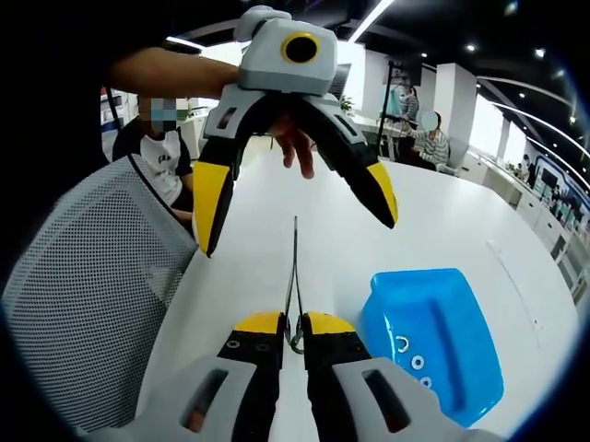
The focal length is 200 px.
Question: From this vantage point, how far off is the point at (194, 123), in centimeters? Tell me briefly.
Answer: Somewhere near 257.0 centimeters.

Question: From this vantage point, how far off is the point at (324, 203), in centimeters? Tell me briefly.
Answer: Somewhere near 35.9 centimeters.

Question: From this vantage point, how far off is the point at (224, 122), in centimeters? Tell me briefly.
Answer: Somewhere near 11.0 centimeters.

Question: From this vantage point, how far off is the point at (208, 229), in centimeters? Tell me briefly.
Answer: Somewhere near 9.8 centimeters.

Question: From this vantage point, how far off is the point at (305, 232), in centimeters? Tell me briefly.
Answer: Somewhere near 29.0 centimeters.

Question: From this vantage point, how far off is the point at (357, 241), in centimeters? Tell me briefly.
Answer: Somewhere near 27.8 centimeters.

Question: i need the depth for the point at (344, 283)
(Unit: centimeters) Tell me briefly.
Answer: Looks like 21.7 centimeters.

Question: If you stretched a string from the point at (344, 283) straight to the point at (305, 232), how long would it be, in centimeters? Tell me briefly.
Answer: Somewhere around 10.2 centimeters.

